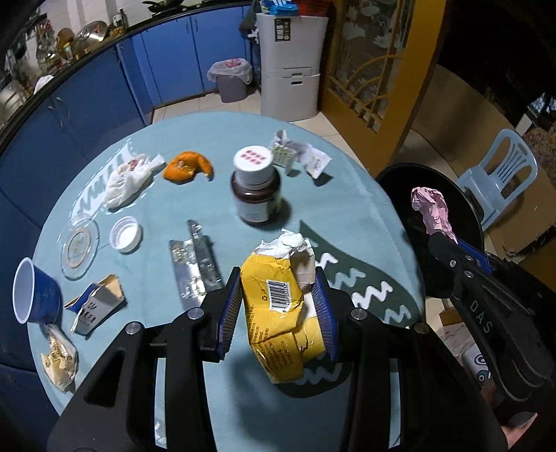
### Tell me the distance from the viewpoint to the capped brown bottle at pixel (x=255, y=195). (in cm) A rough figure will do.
The range from the camera to the capped brown bottle at pixel (x=255, y=195) is 17 cm.

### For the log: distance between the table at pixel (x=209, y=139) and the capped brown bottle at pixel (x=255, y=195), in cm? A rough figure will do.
A straight line from the table at pixel (x=209, y=139) to the capped brown bottle at pixel (x=255, y=195) would be 16 cm long.

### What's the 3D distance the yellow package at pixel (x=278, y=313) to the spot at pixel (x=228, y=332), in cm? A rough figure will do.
The real-world distance between the yellow package at pixel (x=278, y=313) and the spot at pixel (x=228, y=332) is approximately 3 cm.

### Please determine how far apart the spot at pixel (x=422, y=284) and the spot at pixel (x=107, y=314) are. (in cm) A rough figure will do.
A string stretched from the spot at pixel (x=422, y=284) to the spot at pixel (x=107, y=314) would measure 32 cm.

